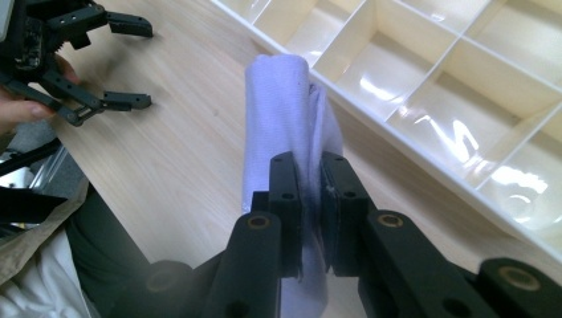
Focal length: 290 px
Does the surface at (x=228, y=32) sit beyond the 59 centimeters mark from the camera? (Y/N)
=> N
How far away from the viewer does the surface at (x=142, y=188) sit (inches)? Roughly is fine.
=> Roughly 11 inches.
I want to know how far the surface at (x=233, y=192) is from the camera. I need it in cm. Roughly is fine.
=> It's 25 centimeters away.
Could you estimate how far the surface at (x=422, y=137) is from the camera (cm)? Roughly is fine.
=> Its depth is about 19 centimeters.
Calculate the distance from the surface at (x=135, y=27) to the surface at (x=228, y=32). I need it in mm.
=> Roughly 97 millimeters.
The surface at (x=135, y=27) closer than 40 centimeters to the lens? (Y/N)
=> Y
